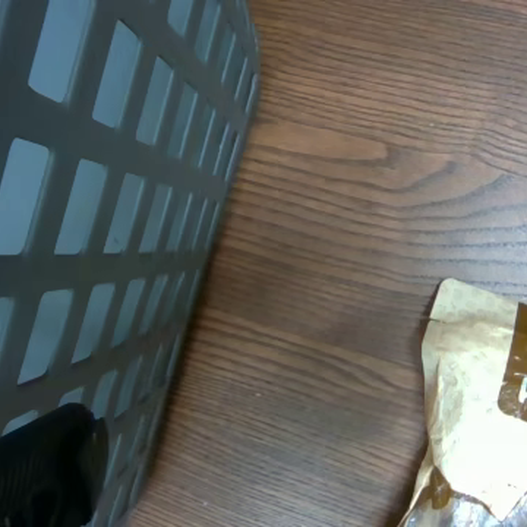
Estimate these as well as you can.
What's the left-right, up-down, front-back correction to get the jaws on the grey plastic basket at <56, 110>? Answer: Left by 6.5cm, up by 5.5cm, forward by 5.0cm
Distance the end effector must still advance to draw level with the packet at <524, 366>? Answer: 12.3cm
hmm, the packet at <524, 366>... left of my hand or right? Answer: Right
